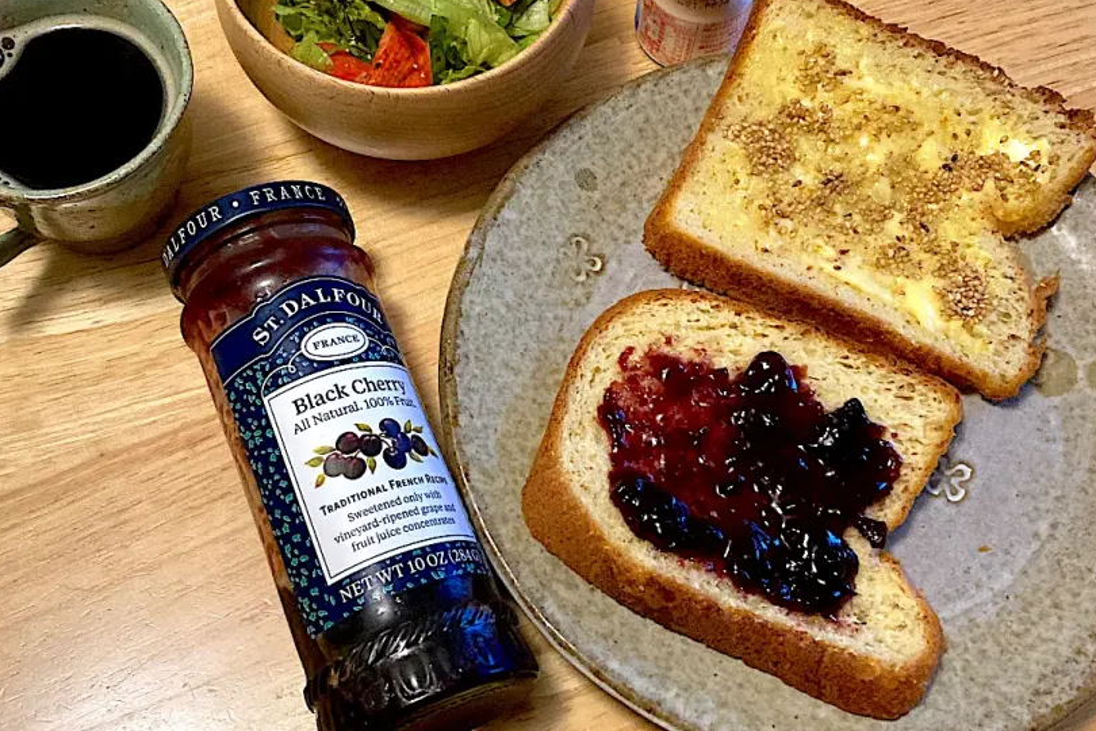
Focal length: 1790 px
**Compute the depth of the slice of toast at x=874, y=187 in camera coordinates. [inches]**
22.2 inches

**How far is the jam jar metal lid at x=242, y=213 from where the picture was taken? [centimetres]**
49.2 centimetres

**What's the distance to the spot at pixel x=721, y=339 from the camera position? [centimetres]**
53.4 centimetres

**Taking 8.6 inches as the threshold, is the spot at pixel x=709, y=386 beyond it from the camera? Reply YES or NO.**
YES

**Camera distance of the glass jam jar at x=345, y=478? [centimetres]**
47.2 centimetres

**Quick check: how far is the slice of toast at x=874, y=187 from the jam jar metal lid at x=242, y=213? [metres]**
0.200 metres

